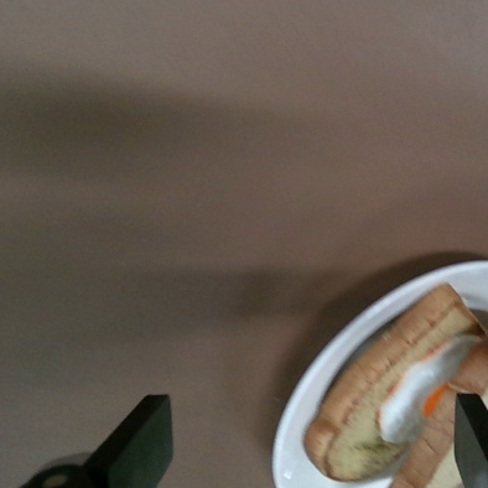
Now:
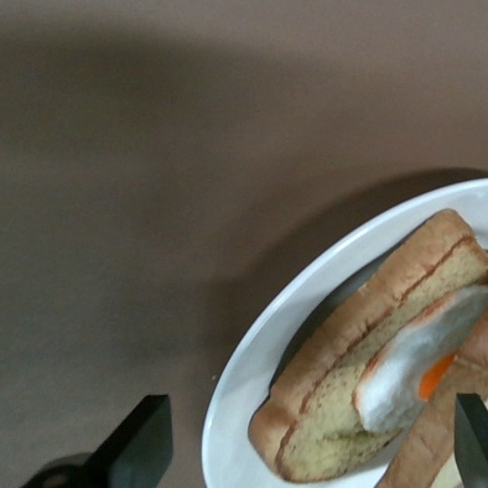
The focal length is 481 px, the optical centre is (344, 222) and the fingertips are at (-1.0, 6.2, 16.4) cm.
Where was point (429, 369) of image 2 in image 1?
[431, 394]
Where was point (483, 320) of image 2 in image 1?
[468, 358]
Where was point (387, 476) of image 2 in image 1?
[401, 471]
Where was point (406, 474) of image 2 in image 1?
[416, 469]
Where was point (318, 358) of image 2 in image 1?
[355, 384]
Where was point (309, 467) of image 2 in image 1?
[343, 468]
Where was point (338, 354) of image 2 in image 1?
[369, 381]
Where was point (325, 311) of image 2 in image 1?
[359, 352]
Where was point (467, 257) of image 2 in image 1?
[457, 315]
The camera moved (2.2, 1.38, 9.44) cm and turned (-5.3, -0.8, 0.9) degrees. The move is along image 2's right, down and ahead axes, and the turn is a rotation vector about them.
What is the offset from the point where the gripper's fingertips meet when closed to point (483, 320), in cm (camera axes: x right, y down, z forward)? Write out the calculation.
Same point in image 1: (468, 358)
Lens distortion: small, but there's too little parallax to triangulate reliably
Depth ≈ 18.2 cm
Right of the camera = (x - centre x) × depth / focal length = (483 - 344) × 18.2 / 481 = 5.3 cm
Down from the camera = (y - centre y) × depth / focal length = (320 - 222) × 18.2 / 481 = 3.7 cm
From the fingertips = (right, down, depth) - fingertips = (5.3, 3.7, 18.2) - (-1.0, 6.2, 16.4) = (6.3, -2.5, 1.8) cm
Between the fingers? no
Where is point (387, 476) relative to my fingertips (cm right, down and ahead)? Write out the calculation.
Same point in image 1: (401, 471)
Lens distortion: small
With the camera's turn undone = (401, 471) rotated by (5.3, 0.8, -0.9) degrees = (409, 416)
Parallax in y = 416 - 476 = -60 px
Pixels from centre = 416 - 222 = 194 px
Depth = (focal length × move down - pixels from centre × move ahead) / parallax = (481 × 1.38 - 194 × 9.44) / (-60) = (663.78 - 1831.36) / (-60) = -1167.58 / (-60) = 19.5 cm
Right of the camera = (x - centre x) × depth / focal length = (387 - 344) × 19.5 / 481 = 1.7 cm
Down from the camera = (y - centre y) × depth / focal length = (476 - 222) × 19.5 / 481 = 10.3 cm
From the fingertips = (right, down, depth) - fingertips = (1.7, 10.3, 19.5) - (-1.0, 6.2, 16.4) = (2.7, 4.1, 3.1) cm
Between the fingers? no
